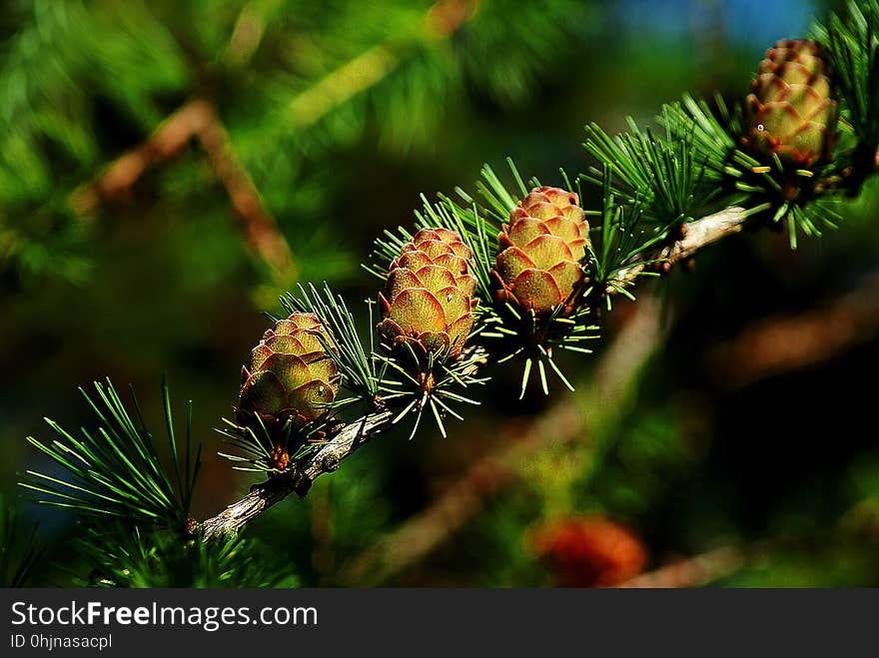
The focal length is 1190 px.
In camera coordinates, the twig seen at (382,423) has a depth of 9.1 inches.
